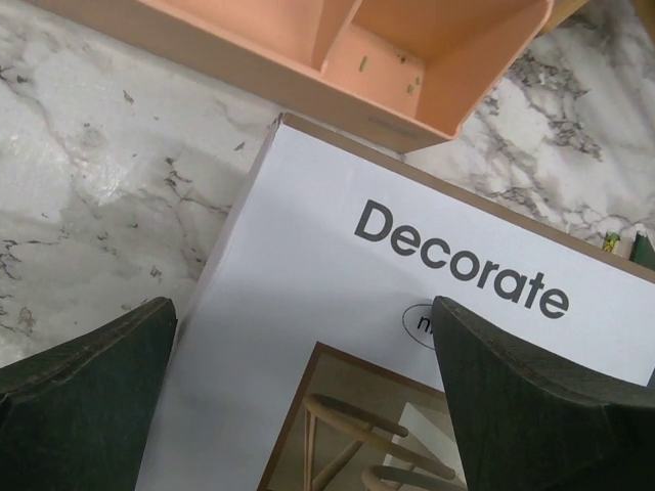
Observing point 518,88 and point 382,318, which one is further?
point 518,88

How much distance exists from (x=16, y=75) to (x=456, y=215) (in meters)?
0.19

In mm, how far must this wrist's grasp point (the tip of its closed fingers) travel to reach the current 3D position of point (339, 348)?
19

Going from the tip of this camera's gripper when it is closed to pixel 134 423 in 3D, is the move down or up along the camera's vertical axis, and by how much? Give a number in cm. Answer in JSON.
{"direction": "down", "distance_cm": 2.6}

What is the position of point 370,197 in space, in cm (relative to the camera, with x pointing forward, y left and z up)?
(14.1, -1.4, 1.5)

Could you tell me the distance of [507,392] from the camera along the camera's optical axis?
0.297 feet

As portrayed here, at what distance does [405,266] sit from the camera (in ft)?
0.48

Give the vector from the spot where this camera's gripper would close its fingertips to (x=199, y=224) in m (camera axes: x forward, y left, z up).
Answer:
(0.068, 0.054, 0.031)

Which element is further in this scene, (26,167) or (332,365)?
(26,167)

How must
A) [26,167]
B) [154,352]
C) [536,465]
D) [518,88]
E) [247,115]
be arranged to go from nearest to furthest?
[536,465] < [154,352] < [26,167] < [247,115] < [518,88]

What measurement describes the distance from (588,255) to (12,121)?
231mm

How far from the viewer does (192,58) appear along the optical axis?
0.20m

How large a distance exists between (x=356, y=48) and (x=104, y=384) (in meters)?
0.22

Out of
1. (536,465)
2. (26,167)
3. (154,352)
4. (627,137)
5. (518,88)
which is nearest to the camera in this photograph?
(536,465)

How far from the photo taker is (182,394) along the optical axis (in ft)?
0.44

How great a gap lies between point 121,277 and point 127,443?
10.6 cm

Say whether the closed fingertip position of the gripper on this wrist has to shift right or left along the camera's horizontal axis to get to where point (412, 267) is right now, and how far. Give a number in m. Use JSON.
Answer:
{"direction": "right", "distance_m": 0.037}

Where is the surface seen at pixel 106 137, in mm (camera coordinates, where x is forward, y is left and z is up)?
(198, 99, 49)

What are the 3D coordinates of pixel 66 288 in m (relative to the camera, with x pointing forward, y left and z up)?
(0.191, 0.114, -0.019)

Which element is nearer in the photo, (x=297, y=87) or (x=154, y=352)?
(x=154, y=352)

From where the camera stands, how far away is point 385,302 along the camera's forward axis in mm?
144

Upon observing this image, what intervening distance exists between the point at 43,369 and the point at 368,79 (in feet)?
0.74

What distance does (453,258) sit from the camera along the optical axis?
149mm

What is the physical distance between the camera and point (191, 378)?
13.3cm

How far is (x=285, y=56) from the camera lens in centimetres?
21.1

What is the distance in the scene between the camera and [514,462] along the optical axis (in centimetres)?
8.7
